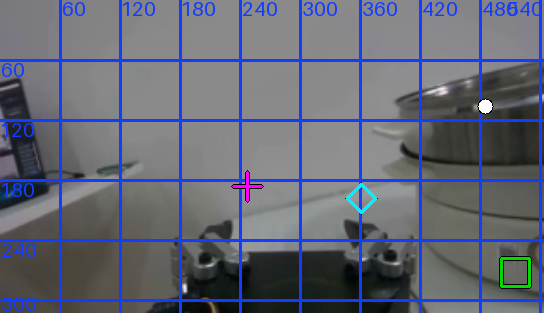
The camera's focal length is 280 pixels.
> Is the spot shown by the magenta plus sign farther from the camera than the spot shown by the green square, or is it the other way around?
spot shown by the magenta plus sign
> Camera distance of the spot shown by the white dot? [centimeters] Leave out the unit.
25.5
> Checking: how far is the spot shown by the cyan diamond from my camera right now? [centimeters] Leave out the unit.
63.4
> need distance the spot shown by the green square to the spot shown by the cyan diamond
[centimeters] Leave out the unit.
35.9
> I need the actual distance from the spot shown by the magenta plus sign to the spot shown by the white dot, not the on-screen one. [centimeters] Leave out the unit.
54.2
